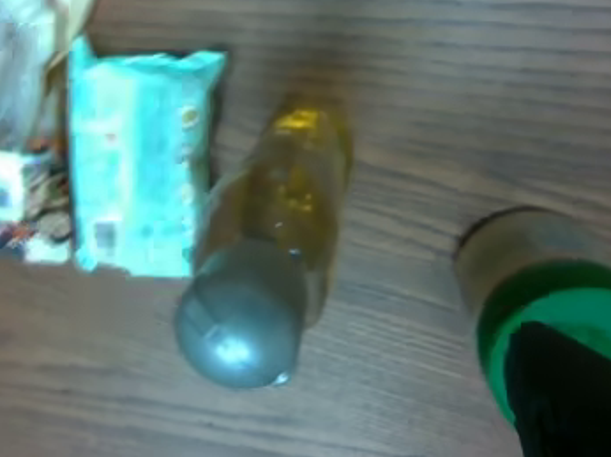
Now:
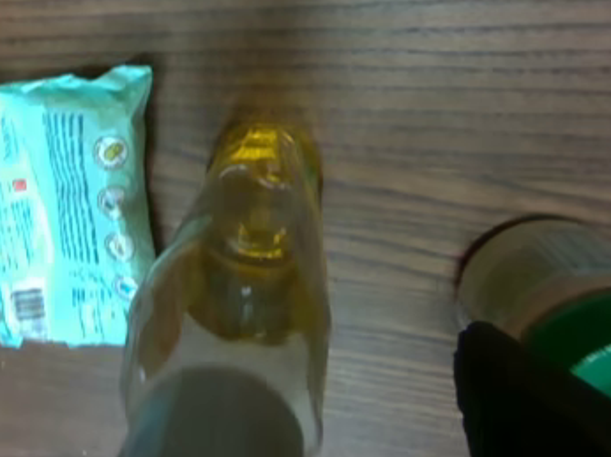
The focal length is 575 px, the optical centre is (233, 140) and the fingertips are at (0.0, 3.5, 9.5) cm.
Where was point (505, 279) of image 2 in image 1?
[492, 251]
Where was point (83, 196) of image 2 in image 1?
[161, 150]
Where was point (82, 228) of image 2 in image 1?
[156, 176]
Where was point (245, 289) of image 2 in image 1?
[279, 212]
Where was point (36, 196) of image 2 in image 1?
[123, 148]
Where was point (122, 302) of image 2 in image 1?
[180, 238]
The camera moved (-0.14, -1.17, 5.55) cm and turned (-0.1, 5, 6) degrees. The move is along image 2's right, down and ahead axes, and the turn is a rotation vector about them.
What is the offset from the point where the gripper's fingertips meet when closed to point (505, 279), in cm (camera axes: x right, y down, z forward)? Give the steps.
In image 1: (492, 251)
Lens distortion: small
Corrected for the turn = (492, 251) rotated by (0.1, -5, -6) degrees = (443, 222)
Parallax in x = 443 − 505 = -62 px
Pixels from centre = 443 − 233 = 210 px
Depth = (focal length × move right − pixels from centre × move ahead) / parallax = (575 × (-0.14) − 210 × 5.55) / (-62) = (-80.5 − 1165.5) / (-62) = -1246 / (-62) = 20.1 cm
Right of the camera ≈ 9.7 cm
Down from the camera ≈ 5.0 cm
Offset = (right, down, depth) − fingertips = (9.7, 5.0, 20.1) − (0.0, 3.5, 9.5) = (9.7, 1.5, 10.6) cm
Would closing now pinch that exact spot? no
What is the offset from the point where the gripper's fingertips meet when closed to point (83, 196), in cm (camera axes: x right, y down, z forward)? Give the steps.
In image 1: (161, 150)
Lens distortion: small
Corrected for the turn = (161, 150) rotated by (0.1, -5, -6) degrees = (111, 159)
Parallax in y = 159 − 196 = -37 px
Pixels from centre = 159 − 140 = 19 px
Depth = (focal length × move down − pixels from centre × move ahead) / parallax = (575 × (-1.17) − 19 × 5.55) / (-37) = (-672.75 − 105.45) / (-37) = -778.2 / (-37) = 21.0 cm
Right of the camera = (x − centre x) × depth / focal length = (83 − 233) × 21.0 / 575 = -5.5 cm
Down from the camera = (y − centre y) × depth / focal length = (196 − 140) × 21.0 / 575 = 2.0 cm
Offset = (right, down, depth) − fingertips = (-5.5, 2.0, 21.0) − (0.0, 3.5, 9.5) = (-5.5, -1.5, 11.5) cm
Would closing now pinch that exact spot? no
